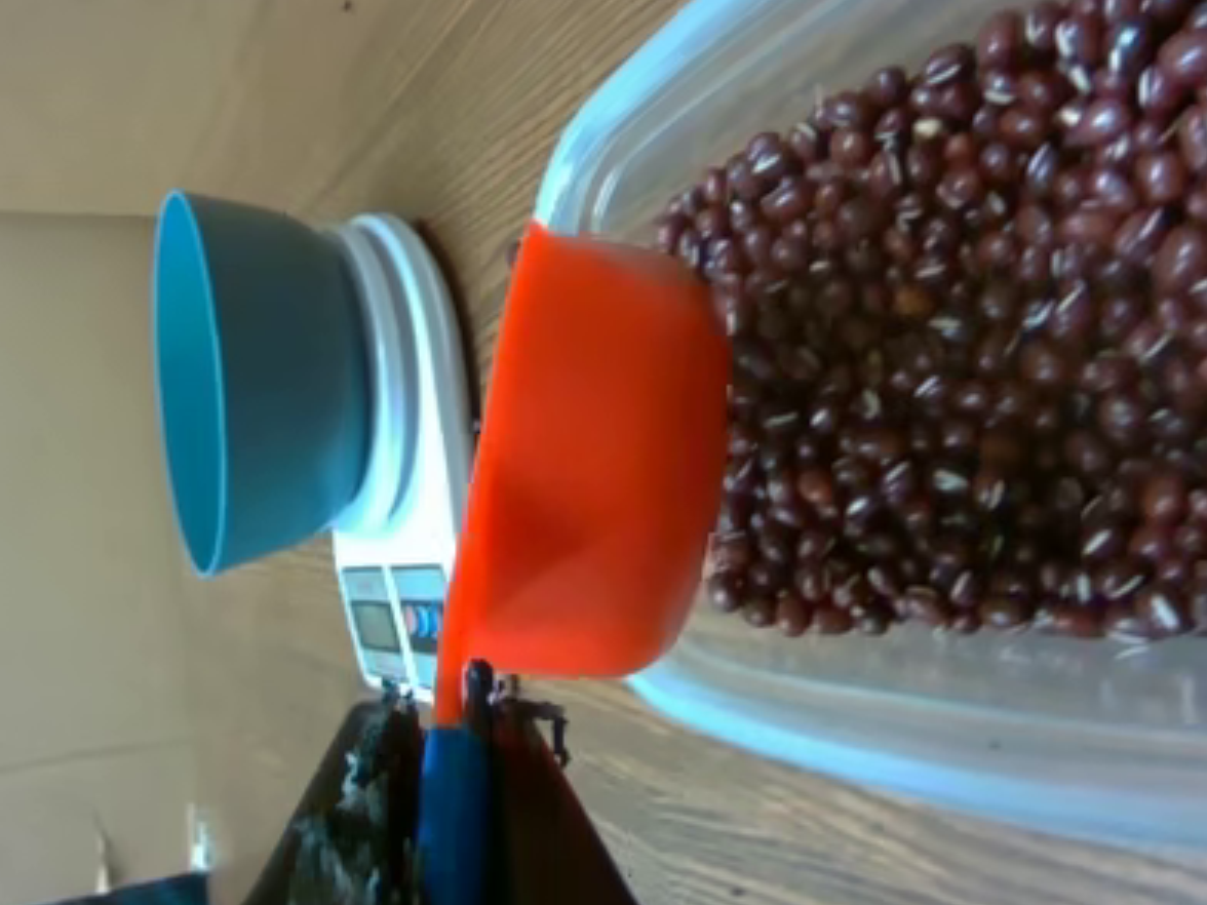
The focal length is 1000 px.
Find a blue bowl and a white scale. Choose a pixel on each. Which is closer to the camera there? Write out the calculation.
Blue bowl: at (257, 318), depth: about 36.9 cm
White scale: at (395, 534), depth: about 43.9 cm
Compare the depths: 36.9 < 43.9
Answer: blue bowl
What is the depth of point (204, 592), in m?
1.02
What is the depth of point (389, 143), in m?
0.49
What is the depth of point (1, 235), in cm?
109.9
